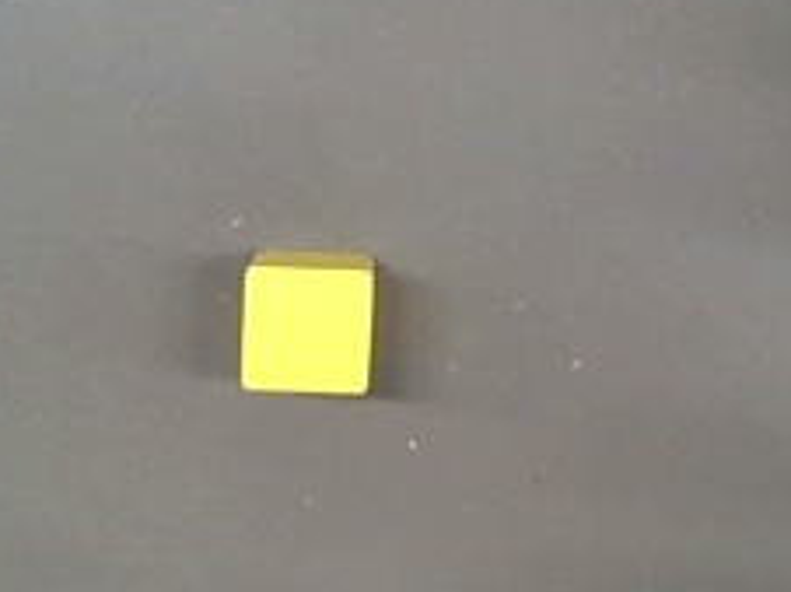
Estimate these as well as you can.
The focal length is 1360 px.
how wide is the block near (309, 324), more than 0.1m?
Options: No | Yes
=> No
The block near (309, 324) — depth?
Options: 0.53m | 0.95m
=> 0.53m
